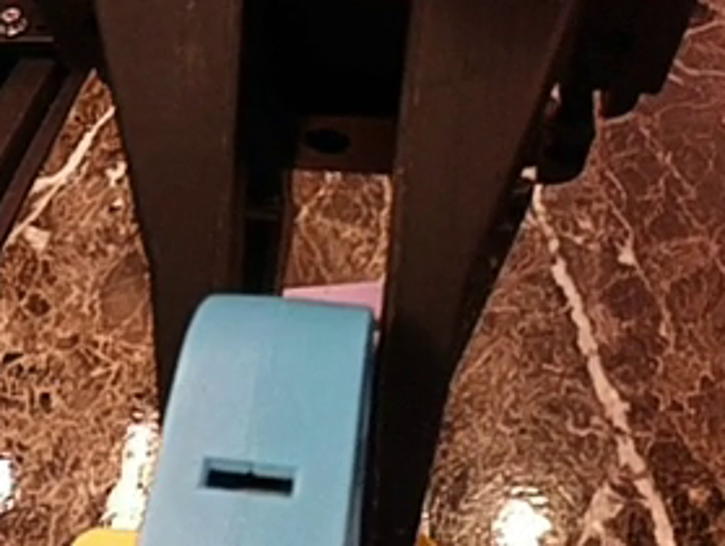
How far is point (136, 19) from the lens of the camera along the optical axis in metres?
0.098

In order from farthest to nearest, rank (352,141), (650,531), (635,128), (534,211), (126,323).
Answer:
(635,128)
(534,211)
(126,323)
(650,531)
(352,141)

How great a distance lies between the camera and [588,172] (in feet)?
1.057

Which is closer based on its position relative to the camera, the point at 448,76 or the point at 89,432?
the point at 448,76

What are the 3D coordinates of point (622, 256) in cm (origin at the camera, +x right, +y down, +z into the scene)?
(8.8, -0.5, 29.4)

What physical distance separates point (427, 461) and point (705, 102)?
11.84 inches

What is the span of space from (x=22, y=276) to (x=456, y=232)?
23.5 centimetres

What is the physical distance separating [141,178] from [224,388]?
1.27 inches

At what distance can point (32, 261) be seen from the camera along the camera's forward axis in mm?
297

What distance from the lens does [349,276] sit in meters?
0.292

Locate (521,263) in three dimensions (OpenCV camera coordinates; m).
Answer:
(0.053, -0.003, 0.293)

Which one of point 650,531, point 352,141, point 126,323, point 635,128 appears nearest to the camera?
point 352,141

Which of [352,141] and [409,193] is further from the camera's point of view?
[352,141]

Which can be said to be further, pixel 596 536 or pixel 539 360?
pixel 539 360

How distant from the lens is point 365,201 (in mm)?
315

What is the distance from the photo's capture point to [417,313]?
9.6 cm

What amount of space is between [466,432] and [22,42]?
267 millimetres

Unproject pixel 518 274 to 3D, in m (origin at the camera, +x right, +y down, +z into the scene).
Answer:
(0.051, 0.001, 0.290)

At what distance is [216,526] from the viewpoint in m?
0.068

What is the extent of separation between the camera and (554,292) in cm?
28.5

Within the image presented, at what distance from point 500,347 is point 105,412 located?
12.1 cm

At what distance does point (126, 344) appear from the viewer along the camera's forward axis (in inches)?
10.79

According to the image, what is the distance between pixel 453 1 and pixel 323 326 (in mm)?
41
